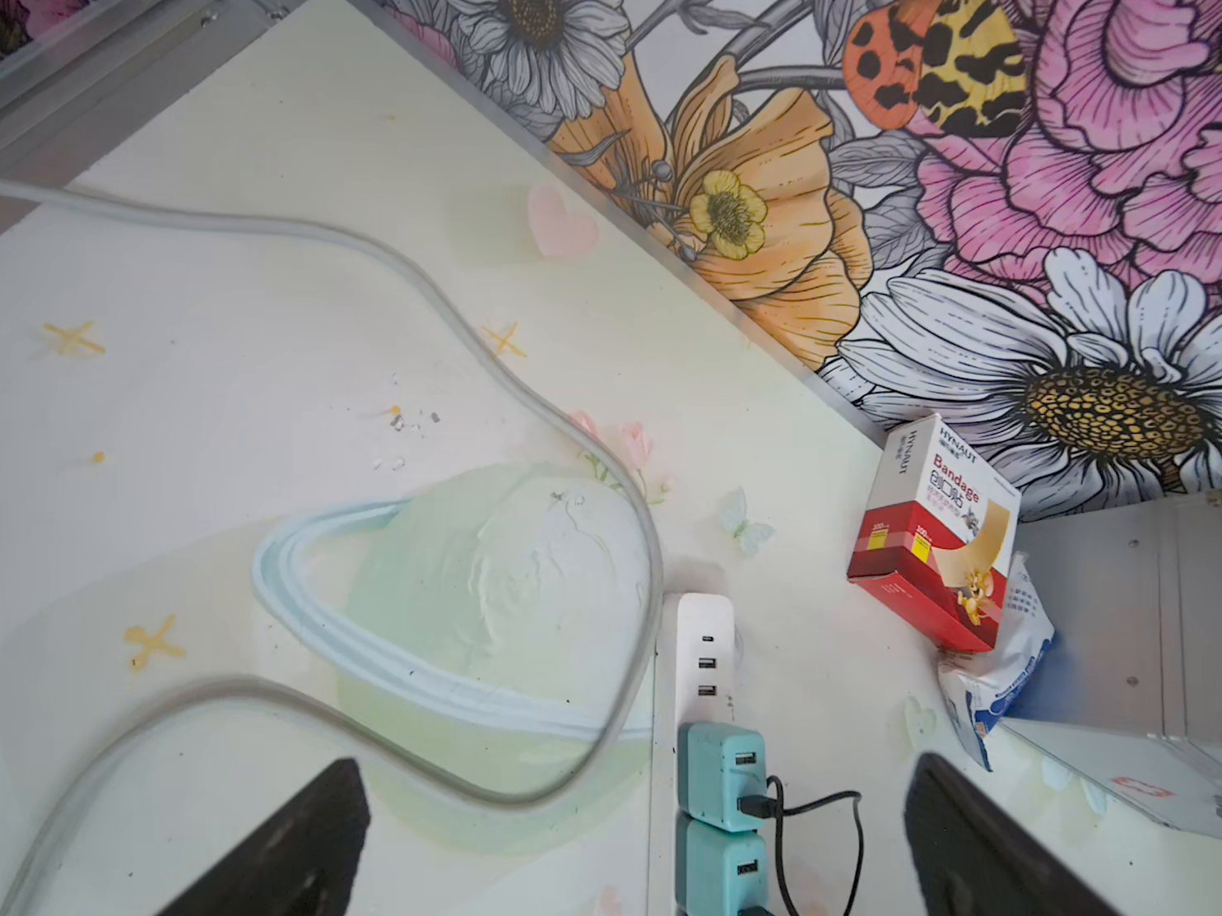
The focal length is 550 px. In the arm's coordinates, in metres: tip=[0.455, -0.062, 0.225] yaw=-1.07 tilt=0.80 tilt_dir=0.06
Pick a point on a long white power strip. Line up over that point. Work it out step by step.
Long white power strip: at (704, 649)
Going straight down, the gripper lands at: (472, 679)
Offset right in the image ≈ 0.133 m
Offset up in the image ≈ 0.012 m
Image right, in the arm's axes = (cos(yaw), sin(yaw)) = (cos(-1.07), sin(-1.07)) = (0.480, -0.877)
Image up, in the arm's axes = (-sin(yaw), cos(yaw)) = (0.877, 0.480)
Move = offset right · image right + offset up · image up = 0.133 · (0.480, -0.877) + 0.012 · (0.877, 0.480) = (0.074, -0.111) m
Target = tip + move = (0.455, -0.062) + (0.074, -0.111) = (0.529, -0.173) m
Distance to move = √(0.074² + (-0.111)²) = 0.133 m
Lined up already (within 0.02 m)? 0.133 ≥ 0.02, so no
